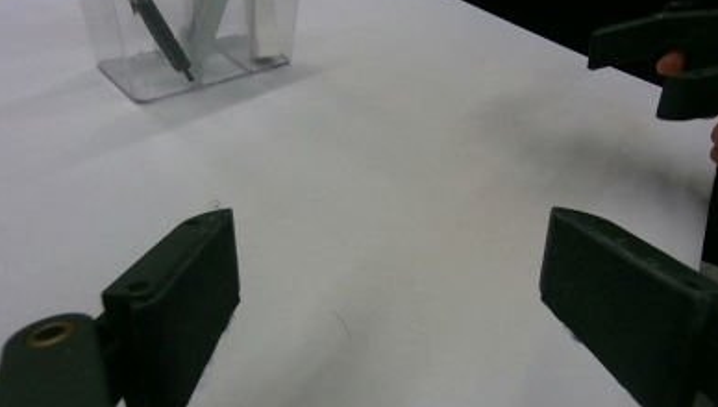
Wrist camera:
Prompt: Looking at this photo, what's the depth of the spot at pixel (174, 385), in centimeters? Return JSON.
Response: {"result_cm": 6.9}

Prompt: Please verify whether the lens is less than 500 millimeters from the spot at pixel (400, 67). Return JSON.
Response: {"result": true}

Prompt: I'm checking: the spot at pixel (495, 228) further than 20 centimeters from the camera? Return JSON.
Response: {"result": true}

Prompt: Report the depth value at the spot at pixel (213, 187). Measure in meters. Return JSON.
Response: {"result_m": 0.212}

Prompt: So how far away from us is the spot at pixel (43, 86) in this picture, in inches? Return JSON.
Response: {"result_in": 9.5}

